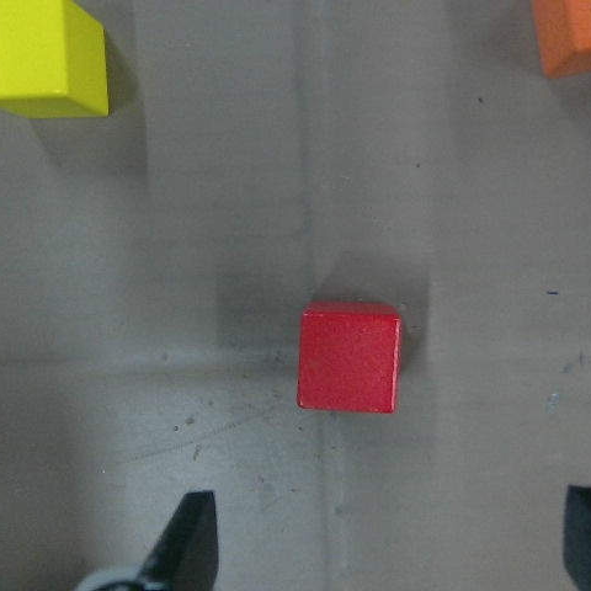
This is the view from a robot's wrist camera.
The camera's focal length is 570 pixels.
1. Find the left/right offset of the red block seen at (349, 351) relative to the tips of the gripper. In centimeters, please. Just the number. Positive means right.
-1.0
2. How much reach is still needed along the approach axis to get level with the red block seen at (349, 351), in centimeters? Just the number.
12.3
